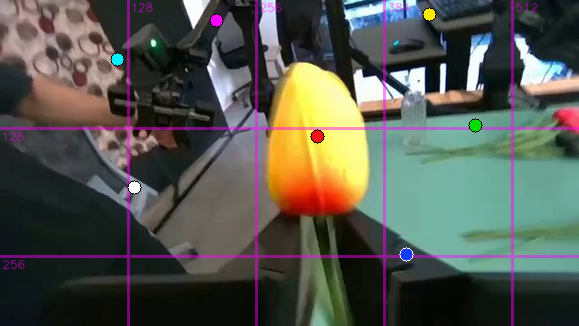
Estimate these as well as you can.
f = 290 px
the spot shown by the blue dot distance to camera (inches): 2.6
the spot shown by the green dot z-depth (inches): 28.1
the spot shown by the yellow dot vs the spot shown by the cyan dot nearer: spot shown by the yellow dot
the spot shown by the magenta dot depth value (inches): 26.8
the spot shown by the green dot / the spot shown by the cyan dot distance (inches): 87.1
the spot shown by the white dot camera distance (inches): 56.2
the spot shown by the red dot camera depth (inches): 3.4
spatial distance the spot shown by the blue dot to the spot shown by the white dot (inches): 62.5
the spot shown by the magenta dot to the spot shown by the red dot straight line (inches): 27.7
